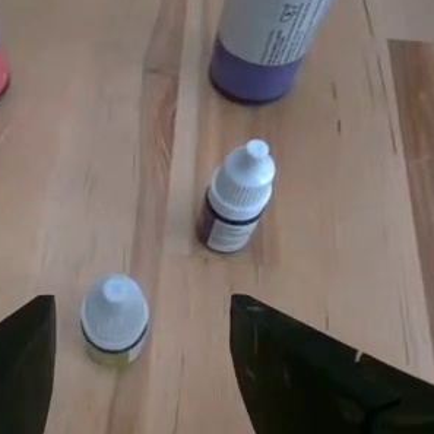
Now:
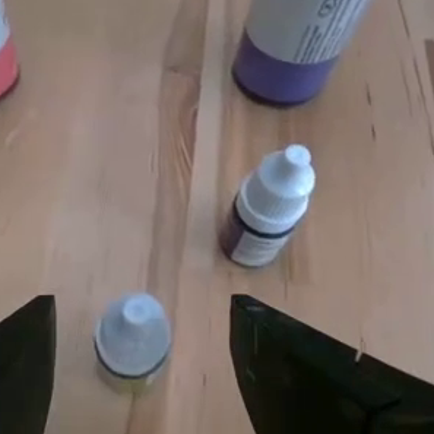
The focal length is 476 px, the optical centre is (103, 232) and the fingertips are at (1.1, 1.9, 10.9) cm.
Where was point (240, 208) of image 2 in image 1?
[211, 198]
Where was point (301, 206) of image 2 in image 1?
[265, 195]
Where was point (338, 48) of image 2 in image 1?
[302, 51]
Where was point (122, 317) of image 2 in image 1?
[103, 296]
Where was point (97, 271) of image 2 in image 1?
[84, 259]
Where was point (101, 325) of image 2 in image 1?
[85, 304]
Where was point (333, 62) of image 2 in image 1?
[299, 62]
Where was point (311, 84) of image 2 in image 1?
[279, 83]
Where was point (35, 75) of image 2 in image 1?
[24, 78]
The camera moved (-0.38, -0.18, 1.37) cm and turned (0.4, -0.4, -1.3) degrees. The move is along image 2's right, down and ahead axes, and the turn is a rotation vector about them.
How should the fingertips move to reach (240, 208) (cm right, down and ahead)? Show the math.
Match in image 1: (211, 198)
Lens distortion: small
With the camera's turn undone = (211, 198) rotated by (-0.4, 0.4, 1.3) degrees = (215, 204)
Disparity in x = 215 - 240 = -25 px
Pixels from centre = 215 - 103 = 112 px
Depth = (focal length * move right - pixels from centre * move ahead) / disparity = (476 * (-0.38) - 112 * 1.37) / (-25) = (-180.88 - 153.44) / (-25) = -334.32 / (-25) = 13.4 cm
Right of the camera = (x - centre x) * depth / focal length = (240 - 103) * 13.4 / 476 = 3.9 cm
Down from the camera = (y - centre y) * depth / focal length = (208 - 232) * 13.4 / 476 = -0.7 cm
From the fingertips = (right, down, depth) - fingertips = (3.9, -0.7, 13.4) - (1.1, 1.9, 10.9) = (2.8, -2.6, 2.5) cm
Between the fingers? no
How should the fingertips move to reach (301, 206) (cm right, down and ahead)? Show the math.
Match in image 1: (265, 195)
Lens distortion: small
With the camera's turn undone = (265, 195) rotated by (-0.4, 0.4, 1.3) degrees = (269, 202)
Disparity in x = 269 - 301 = -32 px
Pixels from centre = 269 - 103 = 166 px
Depth = (focal length * move right - pixels from centre * move ahead) / disparity = (476 * (-0.38) - 166 * 1.37) / (-32) = (-180.88 - 227.42) / (-32) = -408.3 / (-32) = 12.8 cm
Right of the camera = (x - centre x) * depth / focal length = (301 - 103) * 12.8 / 476 = 5.3 cm
Down from the camera = (y - centre y) * depth / focal length = (206 - 232) * 12.8 / 476 = -0.7 cm
From the fingertips = (right, down, depth) - fingertips = (5.3, -0.7, 12.8) - (1.1, 1.9, 10.9) = (4.2, -2.6, 1.9) cm
Between the fingers? no
